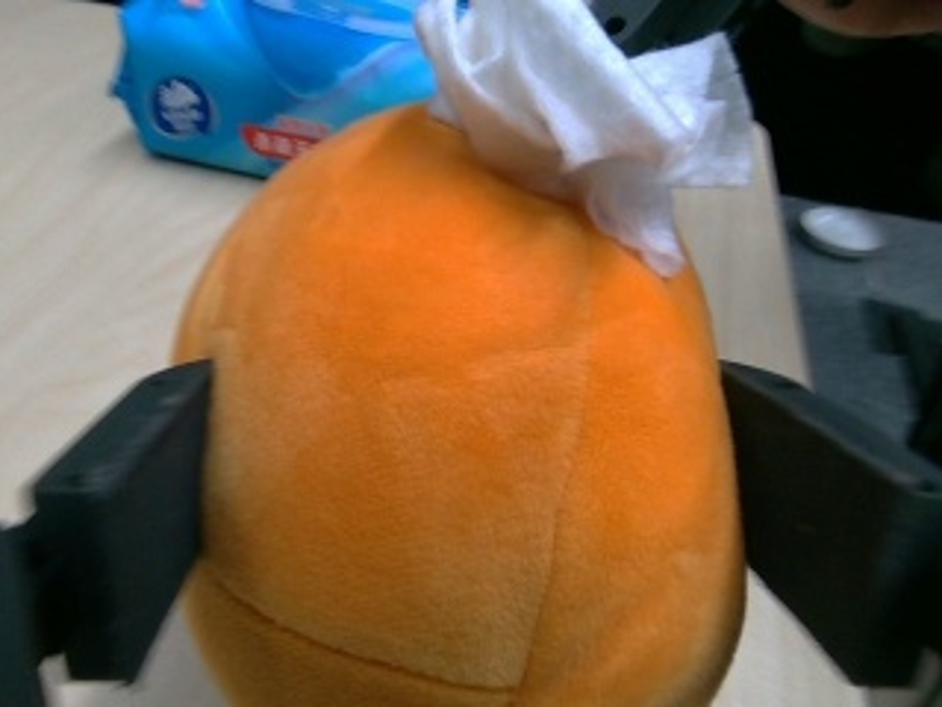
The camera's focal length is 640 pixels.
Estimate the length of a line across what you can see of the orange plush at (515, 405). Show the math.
True span ≈ 6.4 cm
Endpoints: (214, 412), (720, 401)
Apparent span = √((720 - 214)² + (412 - 401)²) = 506 px
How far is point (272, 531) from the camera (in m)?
0.074
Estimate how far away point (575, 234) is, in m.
0.078
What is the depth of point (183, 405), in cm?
7.7
